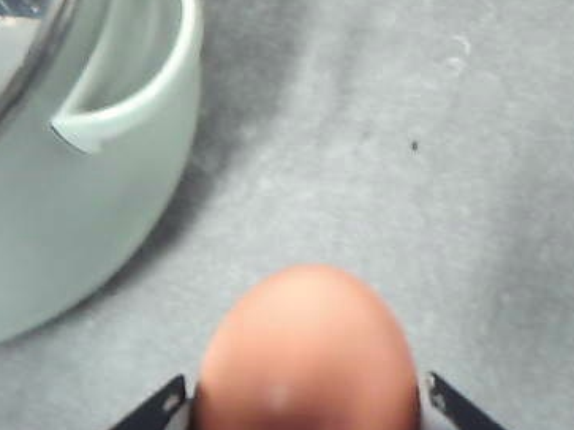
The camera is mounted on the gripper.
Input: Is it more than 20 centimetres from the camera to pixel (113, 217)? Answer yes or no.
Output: Yes
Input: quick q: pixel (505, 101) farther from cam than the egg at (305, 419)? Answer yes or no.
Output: Yes
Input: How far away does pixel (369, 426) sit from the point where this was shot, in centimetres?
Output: 10.8
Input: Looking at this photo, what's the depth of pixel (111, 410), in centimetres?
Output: 32.8
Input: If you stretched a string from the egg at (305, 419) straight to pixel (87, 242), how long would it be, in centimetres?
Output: 20.6
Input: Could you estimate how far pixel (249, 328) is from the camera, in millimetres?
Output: 117
